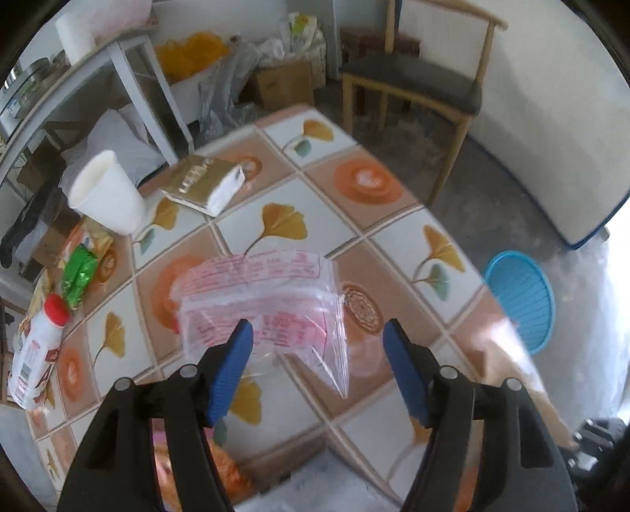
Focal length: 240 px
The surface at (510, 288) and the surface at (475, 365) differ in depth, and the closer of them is the surface at (475, 365).
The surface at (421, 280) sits 6.6 inches from the camera.
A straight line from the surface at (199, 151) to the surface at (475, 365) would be 14.2 inches long.
